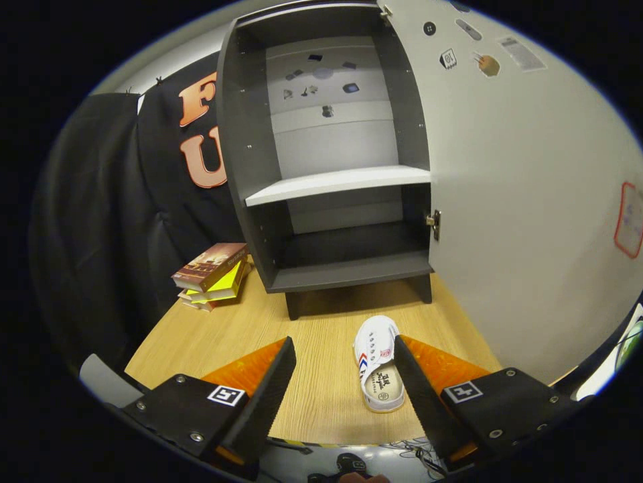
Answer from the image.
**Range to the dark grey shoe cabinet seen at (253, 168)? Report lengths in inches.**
Around 16.1 inches

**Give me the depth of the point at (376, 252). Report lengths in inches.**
Around 19.0 inches

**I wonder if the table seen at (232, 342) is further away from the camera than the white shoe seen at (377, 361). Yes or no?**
Yes

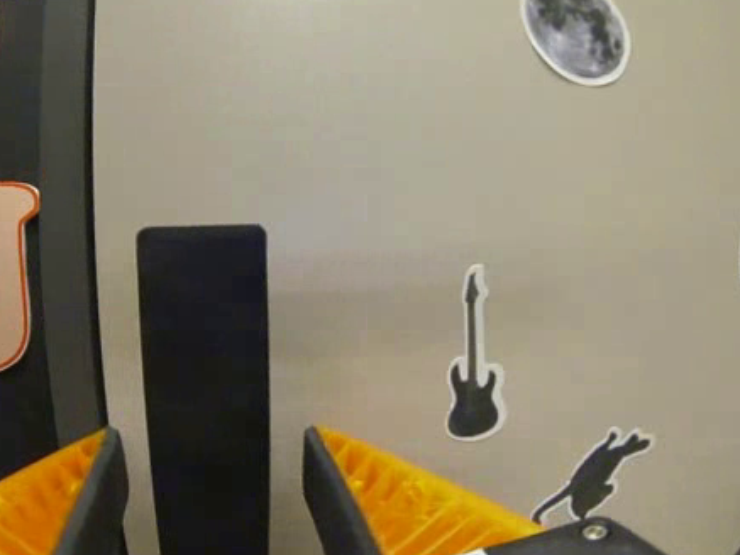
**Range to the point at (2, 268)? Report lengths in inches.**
Around 24.0 inches

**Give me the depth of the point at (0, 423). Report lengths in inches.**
Around 25.2 inches

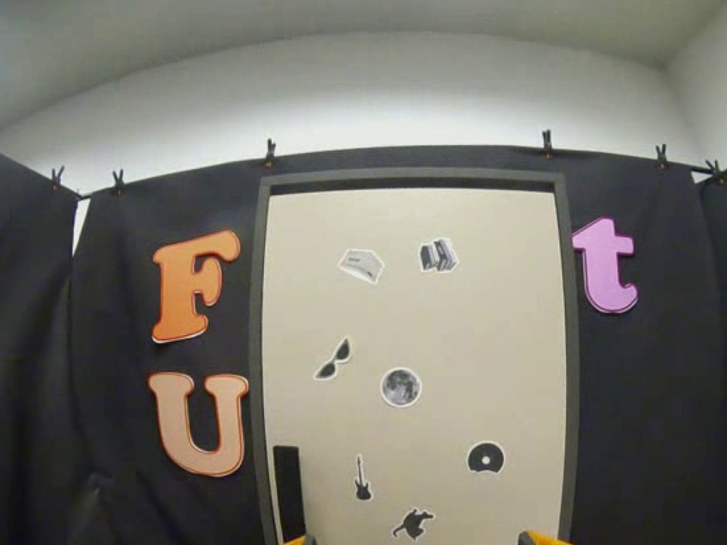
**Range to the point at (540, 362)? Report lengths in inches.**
Around 17.2 inches

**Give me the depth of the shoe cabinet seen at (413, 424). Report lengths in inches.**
Around 17.0 inches

